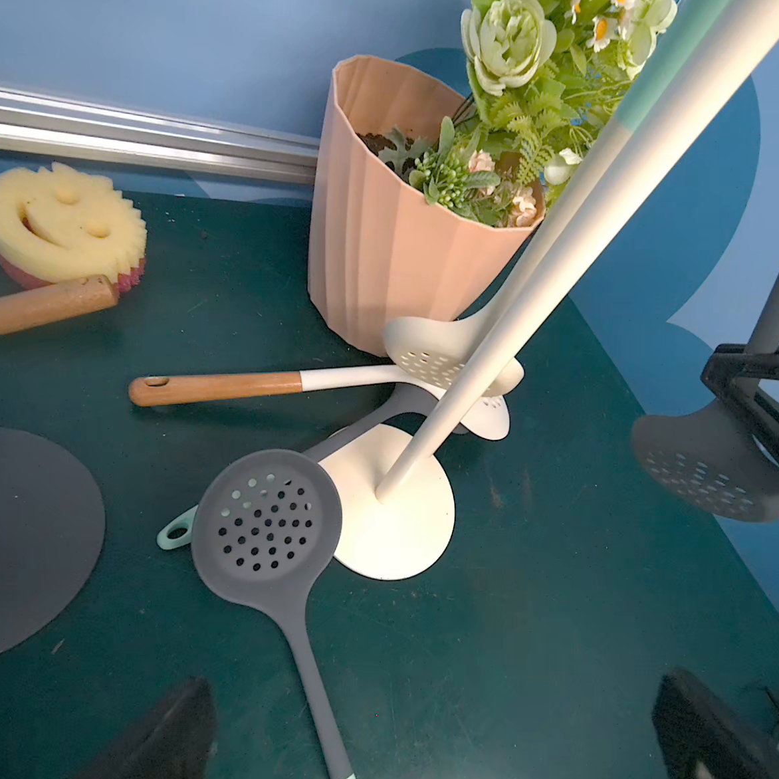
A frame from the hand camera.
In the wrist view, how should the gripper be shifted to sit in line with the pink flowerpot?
left by 2.7 cm, then up by 3.8 cm
